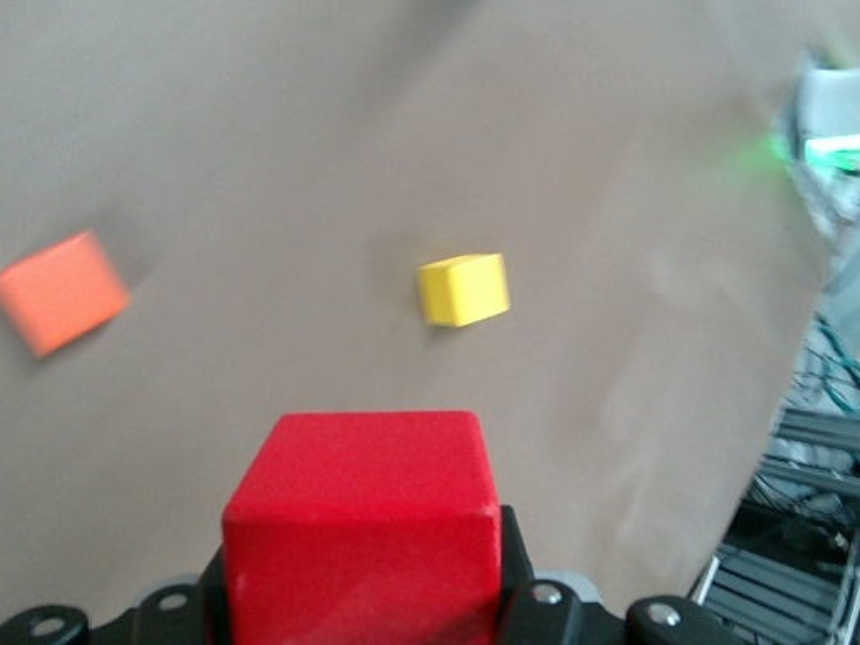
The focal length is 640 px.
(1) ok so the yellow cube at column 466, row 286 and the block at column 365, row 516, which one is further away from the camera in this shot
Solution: the yellow cube
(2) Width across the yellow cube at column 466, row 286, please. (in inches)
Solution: 2.9 in
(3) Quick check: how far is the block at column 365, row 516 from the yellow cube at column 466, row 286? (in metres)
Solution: 0.424 m
